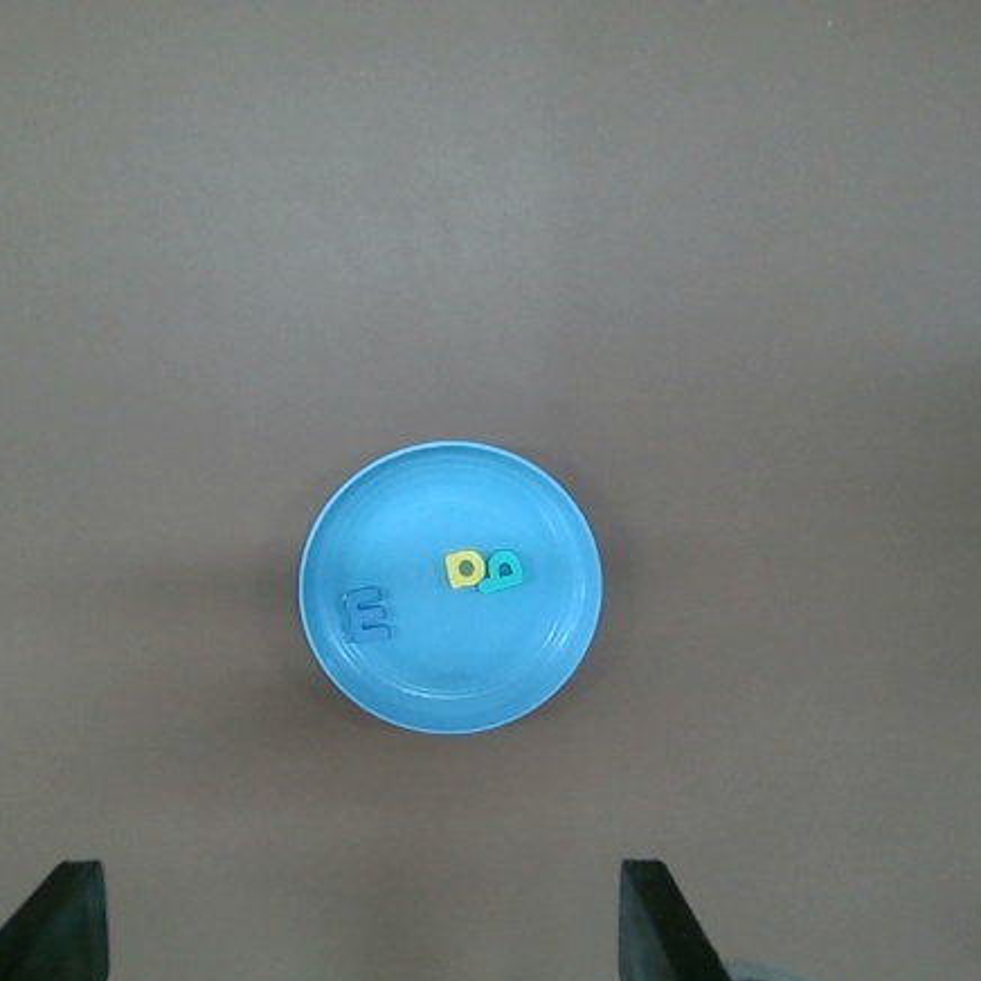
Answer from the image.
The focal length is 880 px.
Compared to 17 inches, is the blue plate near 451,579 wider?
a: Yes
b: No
b

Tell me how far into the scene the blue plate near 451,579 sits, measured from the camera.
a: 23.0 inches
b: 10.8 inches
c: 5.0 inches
a

